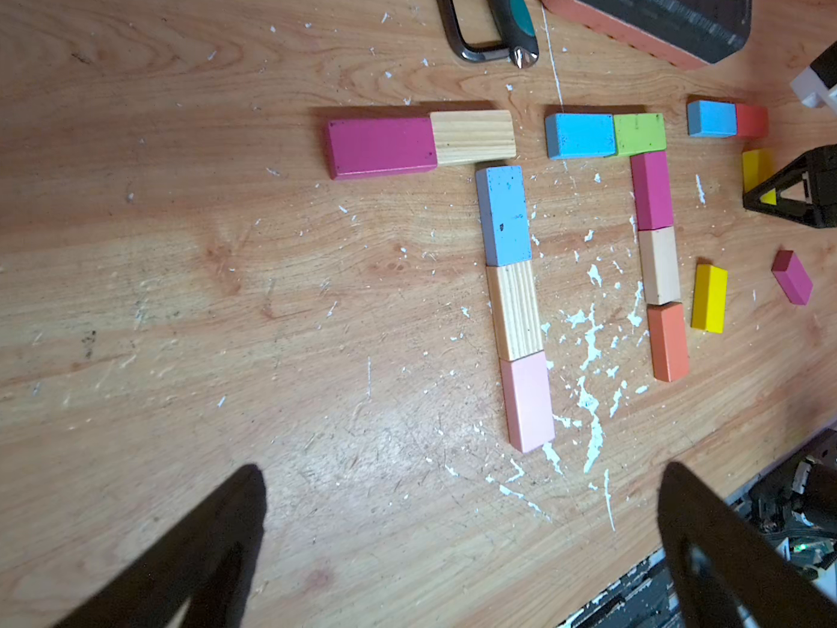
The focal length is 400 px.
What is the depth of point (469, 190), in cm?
26.9
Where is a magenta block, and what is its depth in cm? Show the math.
Position in the image: (373, 148)
Endpoints: (327, 150), (434, 143)
Apparent size = sqrt((434 - 327)**2 + (150 - 143)**2) = 107 px
Actual size ~ 6.1 cm
Distance = focal length * actual size / apparent size = 400 * 6.1 / 107 = 22.8 cm
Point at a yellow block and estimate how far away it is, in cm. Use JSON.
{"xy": [709, 303], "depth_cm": 37.4}
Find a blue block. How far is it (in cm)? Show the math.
Position in the image: (497, 180)
Endpoints: (481, 218), (526, 213)
Apparent size = sqrt((526 - 481)**2 + (218 - 213)**2) = 45 px
Actual size ~ 3.1 cm
Distance = focal length * actual size / apparent size = 400 * 3.1 / 45 = 27.6 cm
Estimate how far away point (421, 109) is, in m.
0.252
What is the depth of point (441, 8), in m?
0.256
